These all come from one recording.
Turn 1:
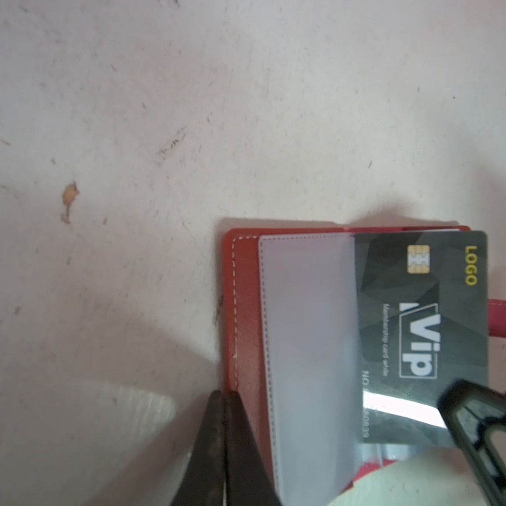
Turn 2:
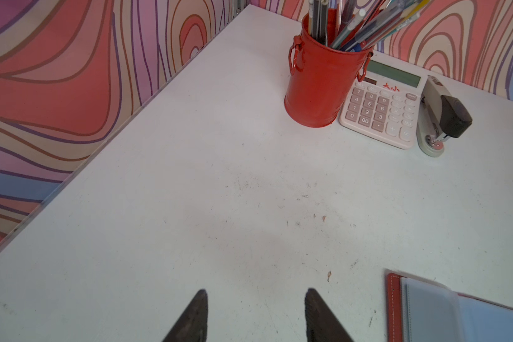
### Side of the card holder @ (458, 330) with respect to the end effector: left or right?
Right

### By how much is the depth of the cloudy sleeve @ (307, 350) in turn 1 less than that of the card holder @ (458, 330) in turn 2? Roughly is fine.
113 millimeters

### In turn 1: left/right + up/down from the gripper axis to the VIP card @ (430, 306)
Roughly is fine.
86 millimeters right; 14 millimeters up

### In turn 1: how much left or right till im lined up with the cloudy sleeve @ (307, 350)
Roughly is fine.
30 millimeters right

